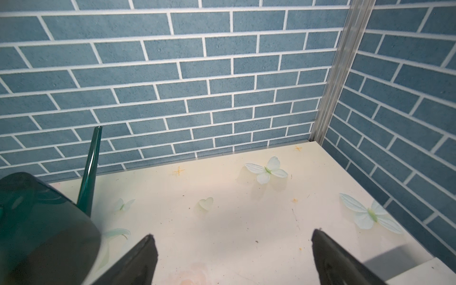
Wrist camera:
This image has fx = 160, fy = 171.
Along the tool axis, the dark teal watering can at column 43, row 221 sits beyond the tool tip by 7.4 cm.
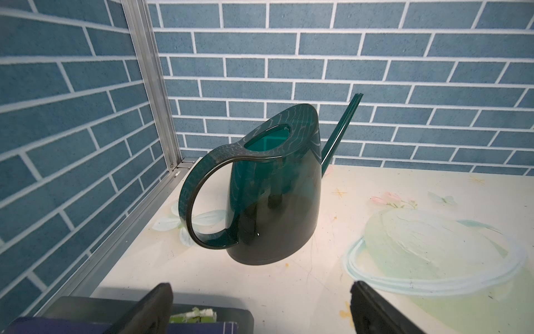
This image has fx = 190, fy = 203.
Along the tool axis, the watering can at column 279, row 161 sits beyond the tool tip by 11.6 cm.
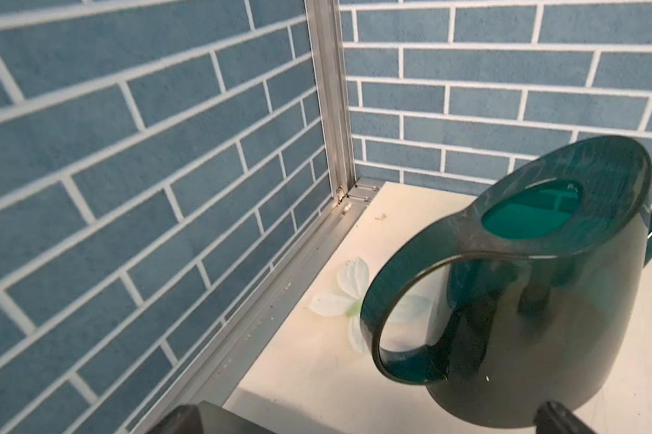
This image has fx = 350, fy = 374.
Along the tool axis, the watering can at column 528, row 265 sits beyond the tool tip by 9.1 cm.
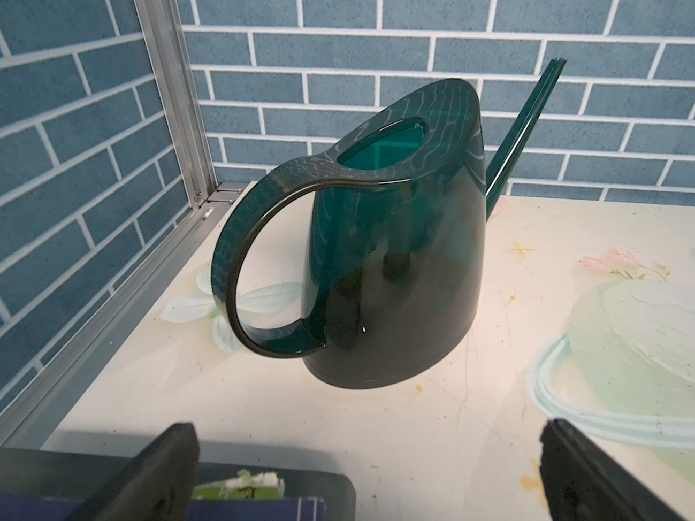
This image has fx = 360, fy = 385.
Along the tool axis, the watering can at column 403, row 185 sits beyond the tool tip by 11.6 cm.
